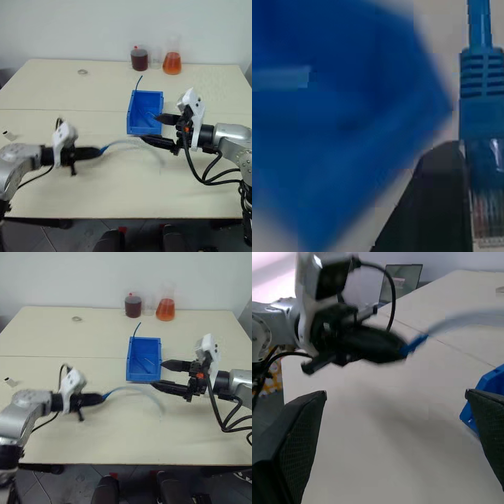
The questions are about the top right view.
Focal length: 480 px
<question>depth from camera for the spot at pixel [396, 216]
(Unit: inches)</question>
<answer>2.9</answer>
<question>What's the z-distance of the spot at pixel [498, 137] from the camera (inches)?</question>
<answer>3.8</answer>
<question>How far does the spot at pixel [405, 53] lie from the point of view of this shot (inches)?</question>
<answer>9.8</answer>
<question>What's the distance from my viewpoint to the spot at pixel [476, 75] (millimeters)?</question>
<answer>108</answer>
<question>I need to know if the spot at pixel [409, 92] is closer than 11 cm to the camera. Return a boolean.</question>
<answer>false</answer>
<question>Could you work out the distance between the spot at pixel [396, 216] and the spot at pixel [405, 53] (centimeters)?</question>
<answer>18.5</answer>
